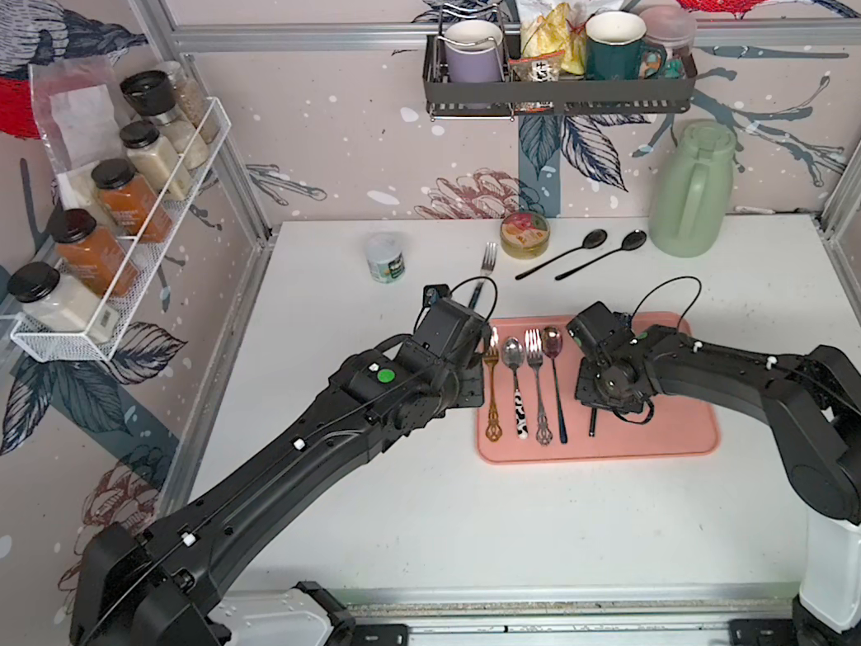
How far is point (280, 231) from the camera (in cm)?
124.1
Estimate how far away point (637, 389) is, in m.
0.731
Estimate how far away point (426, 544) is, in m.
0.839
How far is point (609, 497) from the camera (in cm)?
88.1
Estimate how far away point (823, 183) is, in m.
1.249
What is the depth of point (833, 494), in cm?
51.2
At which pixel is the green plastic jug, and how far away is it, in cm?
(687, 209), 103.1 cm
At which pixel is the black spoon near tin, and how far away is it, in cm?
(597, 237), 120.3 cm
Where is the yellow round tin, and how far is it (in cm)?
(524, 235), 117.0 cm
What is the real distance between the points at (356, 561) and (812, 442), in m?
0.631
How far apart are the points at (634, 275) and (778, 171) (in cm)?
37.8
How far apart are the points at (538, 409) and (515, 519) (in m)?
0.176
